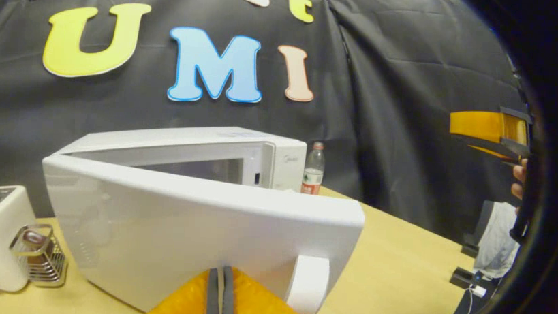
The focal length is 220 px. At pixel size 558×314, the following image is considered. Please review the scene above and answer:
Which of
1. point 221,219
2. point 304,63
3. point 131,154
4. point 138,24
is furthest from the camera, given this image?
point 304,63

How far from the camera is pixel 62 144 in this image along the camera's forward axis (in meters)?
0.370

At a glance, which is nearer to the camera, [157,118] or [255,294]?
[255,294]

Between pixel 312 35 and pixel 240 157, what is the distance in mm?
996

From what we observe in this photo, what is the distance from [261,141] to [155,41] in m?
0.534

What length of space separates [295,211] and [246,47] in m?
0.814

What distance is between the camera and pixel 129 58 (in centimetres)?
47.7

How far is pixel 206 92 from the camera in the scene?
0.682m

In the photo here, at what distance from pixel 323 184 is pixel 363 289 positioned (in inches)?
30.27

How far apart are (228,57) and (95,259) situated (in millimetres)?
778

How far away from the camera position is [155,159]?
0.273 meters

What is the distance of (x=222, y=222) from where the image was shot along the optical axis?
131 millimetres

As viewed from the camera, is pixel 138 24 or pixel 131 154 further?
pixel 138 24

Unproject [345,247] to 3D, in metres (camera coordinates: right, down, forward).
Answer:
(0.047, 0.064, 0.127)

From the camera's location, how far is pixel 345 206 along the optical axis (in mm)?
139

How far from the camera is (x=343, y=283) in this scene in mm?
345

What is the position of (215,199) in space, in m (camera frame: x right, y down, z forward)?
(-0.039, 0.031, 0.129)

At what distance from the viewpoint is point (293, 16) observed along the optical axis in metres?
0.887

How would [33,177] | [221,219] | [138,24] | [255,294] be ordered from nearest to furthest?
[255,294] → [221,219] → [33,177] → [138,24]

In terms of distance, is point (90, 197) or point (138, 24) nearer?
point (90, 197)

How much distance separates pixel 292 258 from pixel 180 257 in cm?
9.0

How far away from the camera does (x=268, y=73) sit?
2.741ft

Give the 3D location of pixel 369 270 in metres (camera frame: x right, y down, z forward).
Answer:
(0.220, 0.266, 0.392)
